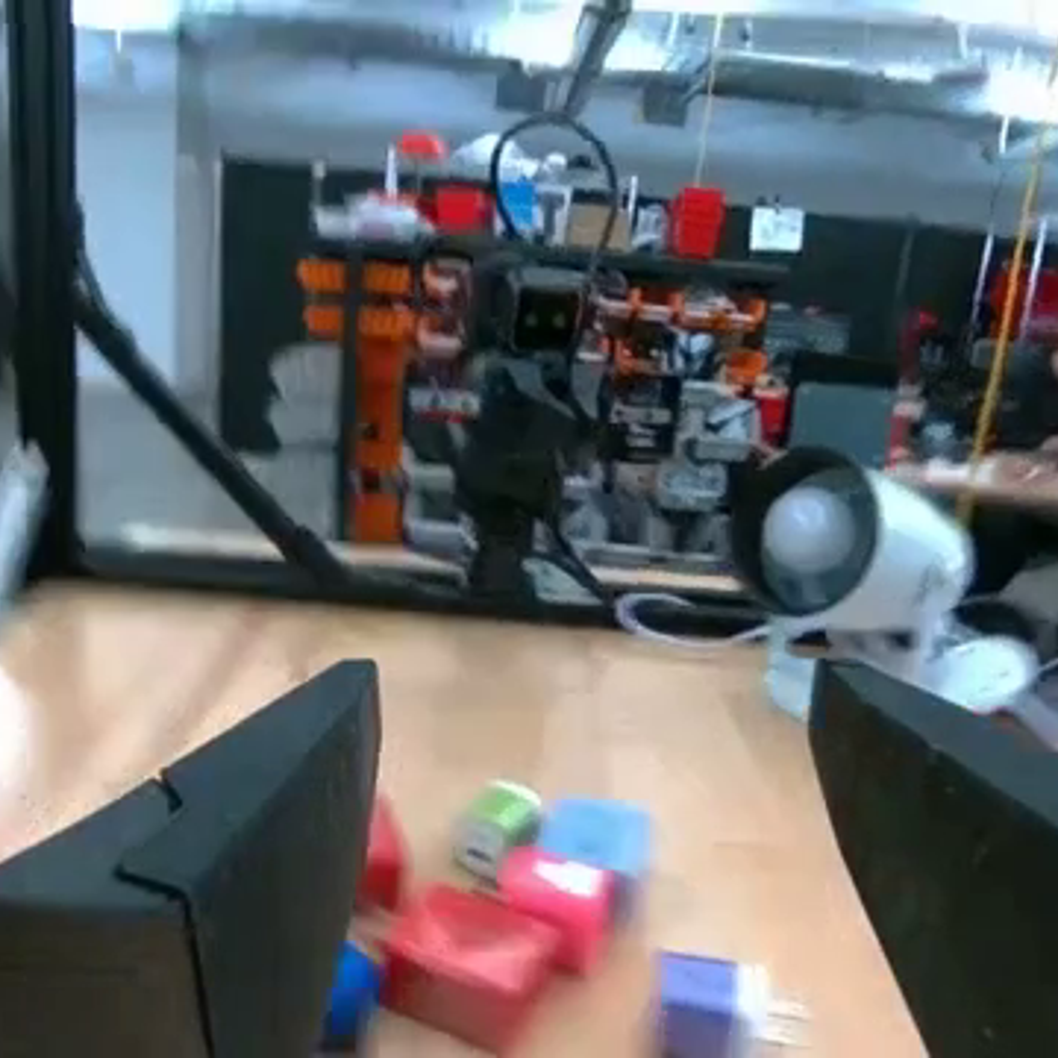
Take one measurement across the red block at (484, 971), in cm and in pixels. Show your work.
True span ≈ 5.6 cm
Endpoints: (393, 933), (539, 995)
Span in pixels = √((539 - 393)² + (995 - 933)²) = 159 px
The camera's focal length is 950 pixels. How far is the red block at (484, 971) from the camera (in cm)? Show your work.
Depth = focal length · true span / span in pixels = 950 · 5.6 / 159 = 33.5 cm
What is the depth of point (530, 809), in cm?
43.3
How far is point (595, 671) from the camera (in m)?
0.670
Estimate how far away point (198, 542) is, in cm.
83.0
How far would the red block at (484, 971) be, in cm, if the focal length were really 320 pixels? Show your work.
Depth = focal length · true span / span in pixels = 320 · 5.6 / 159 = 11.3 cm
